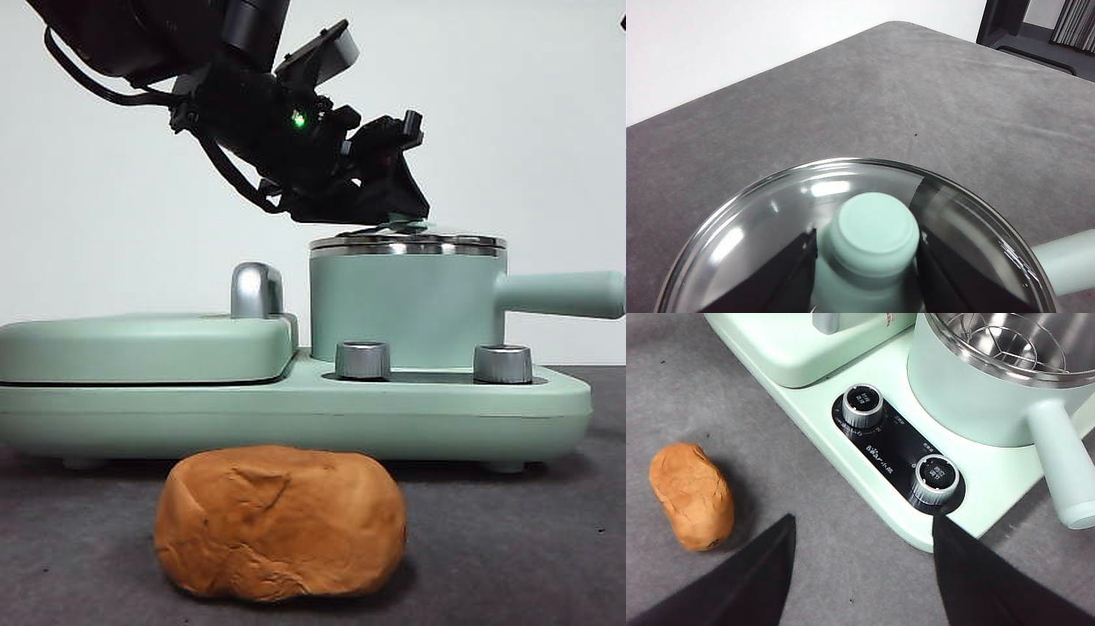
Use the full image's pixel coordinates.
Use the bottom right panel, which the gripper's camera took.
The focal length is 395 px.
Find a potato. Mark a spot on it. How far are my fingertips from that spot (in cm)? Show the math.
Where the fingertips would meet: at (866, 526), depth ≈ 12.3 cm
Potato: at (692, 495), depth ≈ 30.1 cm
Forward = object depth - fingertip depth = 30.1 - 12.3 = 17.8 cm
Right of the fingertips ≈ -13.0 cm
Down from the fingertips ≈ 1.9 cm
Distance = sqrt(forward^2 + right^2 + down^2) = sqrt(17.8^2 + (-13.0)^2 + 1.9^2) = 22.1 cm
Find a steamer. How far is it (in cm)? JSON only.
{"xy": [971, 397], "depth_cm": 29.5}
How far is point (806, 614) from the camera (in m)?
0.303
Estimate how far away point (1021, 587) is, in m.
0.079
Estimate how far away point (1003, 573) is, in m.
0.085
